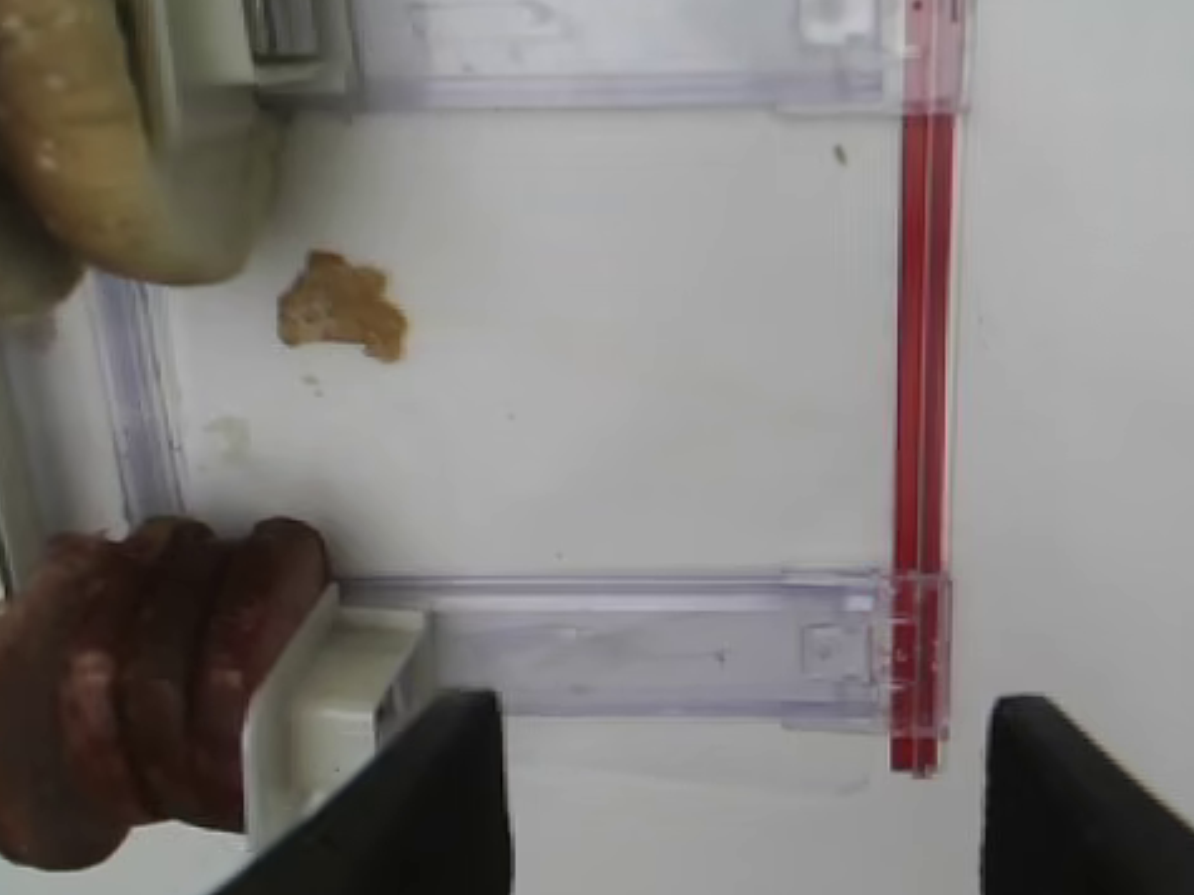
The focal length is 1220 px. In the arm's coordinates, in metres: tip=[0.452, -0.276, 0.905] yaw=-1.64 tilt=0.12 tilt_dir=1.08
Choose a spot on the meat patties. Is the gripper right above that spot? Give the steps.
Meat patties: at (114, 687)
Where the gripper would land: (817, 392)
Offset right in the picture ≈ -0.119 m
Offset up in the picture ≈ -0.041 m
Picture right, in the arm's axes = (cos(yaw), sin(yaw)) = (cos(-1.64), sin(-1.64)) = (-0.069, -0.998)
Picture up, in the arm's axes = (-sin(yaw), cos(yaw)) = (0.998, -0.069)
Move = offset right * picture right + offset up * picture up = -0.119 * (-0.069, -0.998) + (-0.041) * (0.998, -0.069) = (-0.033, 0.122) m
Target = tip + move = (0.452, -0.276) + (-0.033, 0.122) = (0.419, -0.154) m
Length of the move = sqrt((-0.033)^2 + 0.122^2) = 0.126 m
Lined up (within 0.02 m)? 0.126 >= 0.02, so no
